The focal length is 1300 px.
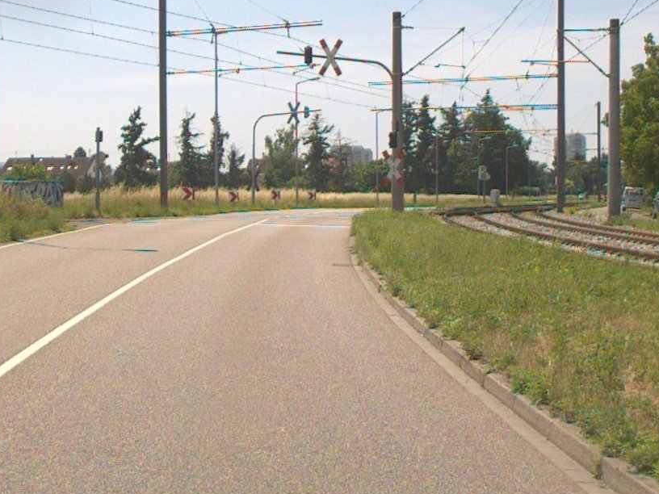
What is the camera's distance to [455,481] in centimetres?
681

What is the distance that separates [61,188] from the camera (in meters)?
50.8

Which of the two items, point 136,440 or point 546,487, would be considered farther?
point 136,440

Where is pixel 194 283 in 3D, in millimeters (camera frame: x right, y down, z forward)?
(-1907, 498, 18345)

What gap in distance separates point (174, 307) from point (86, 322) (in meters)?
1.78

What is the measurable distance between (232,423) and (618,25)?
43.4 m

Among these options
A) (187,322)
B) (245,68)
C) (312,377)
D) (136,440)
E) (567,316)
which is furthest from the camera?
(245,68)

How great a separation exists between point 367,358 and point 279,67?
42.7 m

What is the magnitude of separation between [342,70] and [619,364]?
3788 centimetres

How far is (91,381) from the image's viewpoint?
9737mm

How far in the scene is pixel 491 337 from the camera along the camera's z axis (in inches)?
444

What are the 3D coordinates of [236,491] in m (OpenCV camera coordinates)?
(-0.47, 1.16, 6.53)

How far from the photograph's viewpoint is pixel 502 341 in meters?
10.9

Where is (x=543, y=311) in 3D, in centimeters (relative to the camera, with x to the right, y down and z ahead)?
(190, 55, 1182)

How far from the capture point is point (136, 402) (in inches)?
347

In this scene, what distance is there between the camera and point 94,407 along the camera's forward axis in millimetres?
8698

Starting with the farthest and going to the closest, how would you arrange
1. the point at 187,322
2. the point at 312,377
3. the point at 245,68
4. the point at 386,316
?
the point at 245,68, the point at 386,316, the point at 187,322, the point at 312,377

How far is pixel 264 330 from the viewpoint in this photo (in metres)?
13.2

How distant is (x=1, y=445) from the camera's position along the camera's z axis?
736 cm

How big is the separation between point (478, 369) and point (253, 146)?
217 ft

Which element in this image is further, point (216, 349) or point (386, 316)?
point (386, 316)

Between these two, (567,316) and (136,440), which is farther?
(567,316)

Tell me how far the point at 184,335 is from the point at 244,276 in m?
7.47
